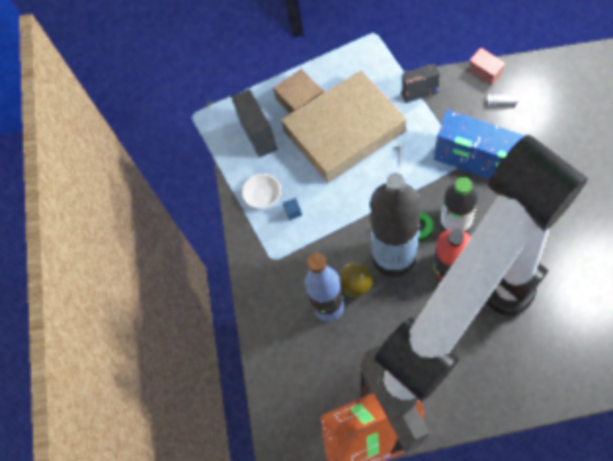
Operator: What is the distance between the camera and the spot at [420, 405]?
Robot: About 1.1 metres
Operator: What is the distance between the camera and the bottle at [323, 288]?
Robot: About 1.2 metres
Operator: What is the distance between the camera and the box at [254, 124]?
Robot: About 1.4 metres
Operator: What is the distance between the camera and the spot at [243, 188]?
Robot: About 1.4 metres
